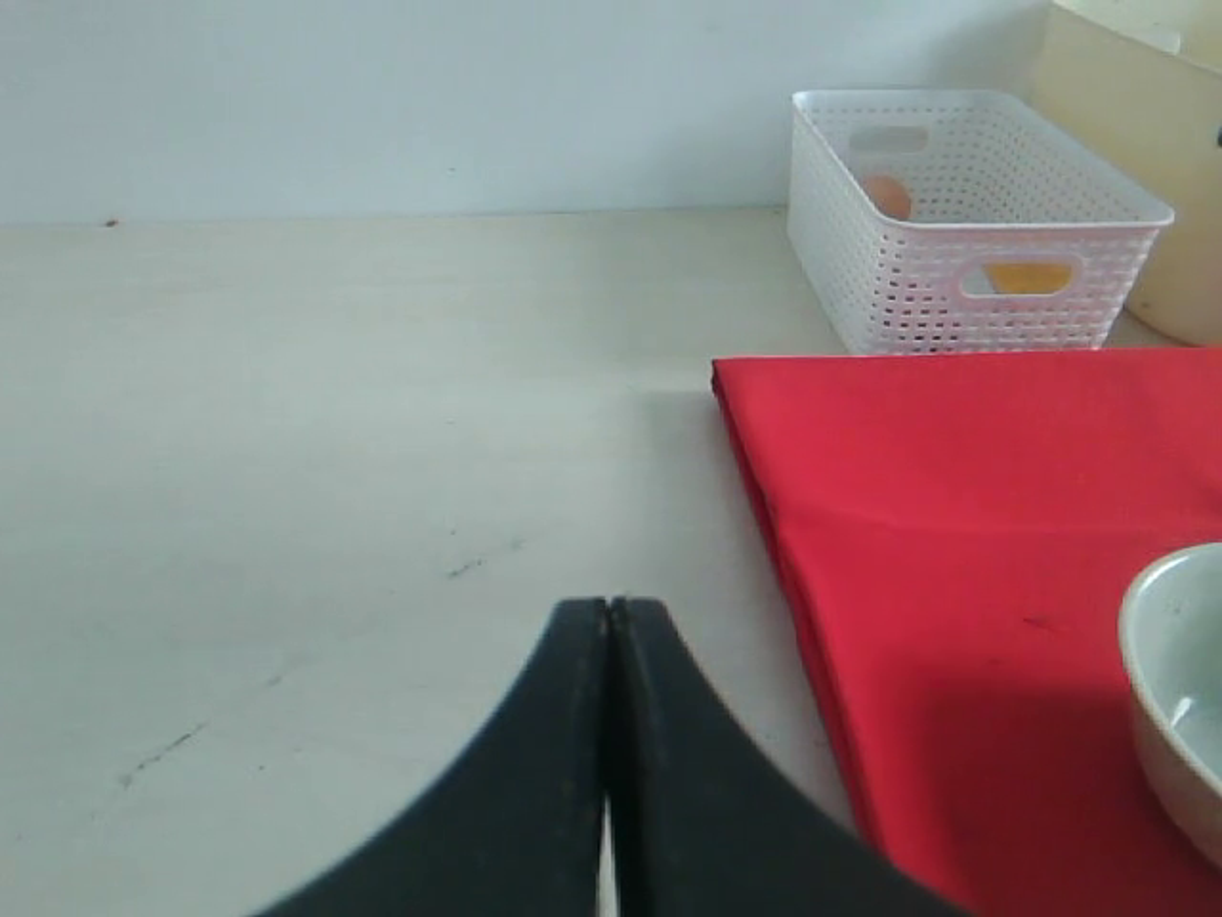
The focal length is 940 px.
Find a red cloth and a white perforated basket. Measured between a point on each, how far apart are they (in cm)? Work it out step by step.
Red cloth: at (961, 511), depth ≈ 39.3 cm
White perforated basket: at (1007, 191), depth ≈ 62.0 cm
Gap in the image plane ≈ 21.8 cm
Depth gap = 62.0 − 39.3 = 22.7 cm
Straight-line distance = √(gap in the image plane² + depth gap²) = √(21.8² + 22.7²) = 31.5 cm
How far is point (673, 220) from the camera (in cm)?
67.4
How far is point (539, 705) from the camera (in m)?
0.088
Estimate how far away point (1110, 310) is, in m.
0.489
